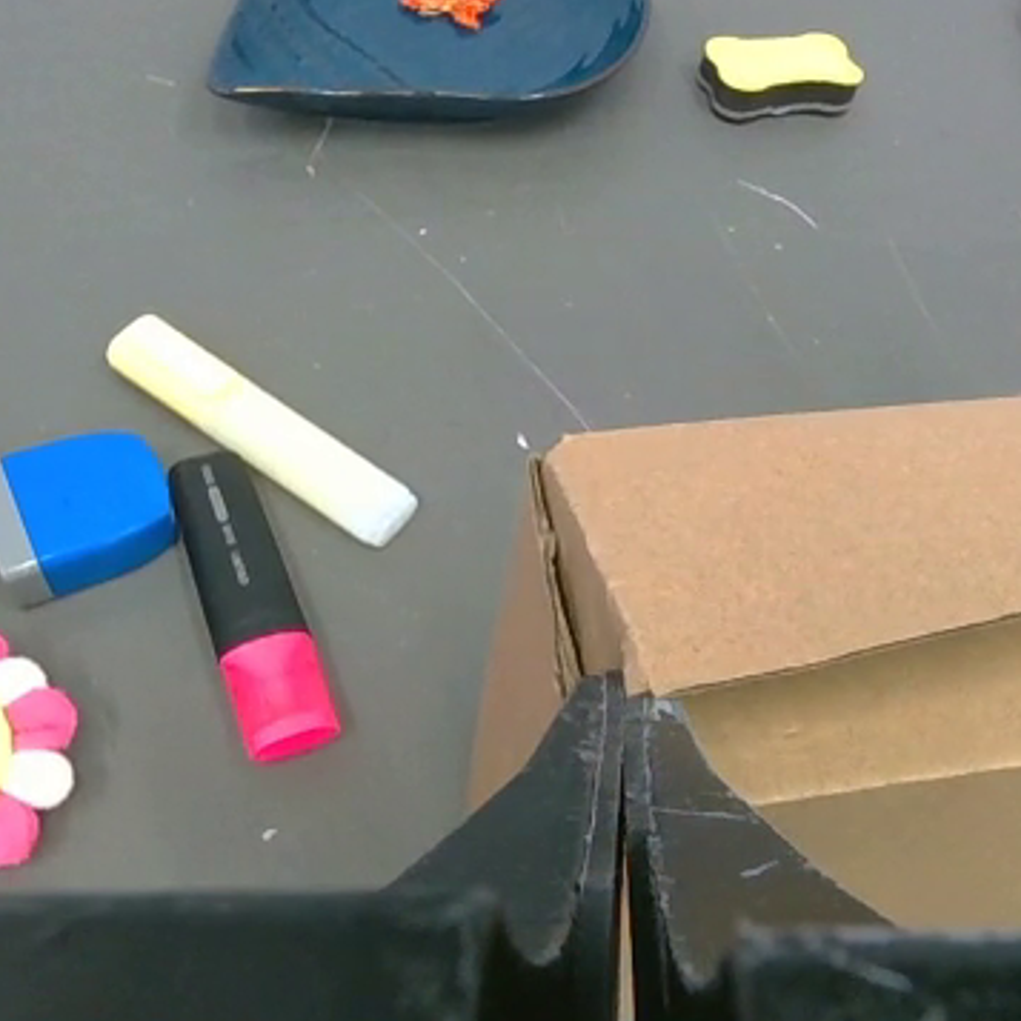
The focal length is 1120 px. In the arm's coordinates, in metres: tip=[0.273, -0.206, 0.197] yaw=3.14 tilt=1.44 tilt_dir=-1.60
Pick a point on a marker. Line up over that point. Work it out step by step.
Marker: at (270, 662)
Going straight down, the gripper lands at: (625, 706)
Error right in the picture ≈ -0.073 m
Error up in the picture ≈ 0.084 m
Picture right, in the arm's axes = (cos(yaw), sin(yaw)) = (cos(3.14), sin(3.14)) = (-1.000, 0.002)
Picture up, in the arm's axes = (-sin(yaw), cos(yaw)) = (-0.002, -1.000)
Move = error right × picture right + error up × picture up = -0.073 × (-1.000, 0.002) + 0.084 × (-0.002, -1.000) = (0.073, -0.084) m
New position = tip + move = (0.273, -0.206) + (0.073, -0.084) = (0.346, -0.290) m
Length of the move = √(0.073² + (-0.084)²) = 0.111 m
Lined up to begin with (within 0.02 m)? 0.111 ≥ 0.02, so no
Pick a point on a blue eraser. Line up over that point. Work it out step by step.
Blue eraser: at (72, 510)
Going straight down, the gripper lands at: (625, 706)
Error right in the picture ≈ -0.137 m
Error up in the picture ≈ 0.126 m
Picture right, in the arm's axes = (cos(yaw), sin(yaw)) = (cos(3.14), sin(3.14)) = (-1.000, 0.002)
Picture up, in the arm's axes = (-sin(yaw), cos(yaw)) = (-0.002, -1.000)
Move = error right × picture right + error up × picture up = -0.137 × (-1.000, 0.002) + 0.126 × (-0.002, -1.000) = (0.137, -0.126) m
New position = tip + move = (0.273, -0.206) + (0.137, -0.126) = (0.410, -0.332) m
Length of the move = √(0.137² + (-0.126)²) = 0.186 m
Lined up to begin with (within 0.02 m)? 0.186 ≥ 0.02, so no
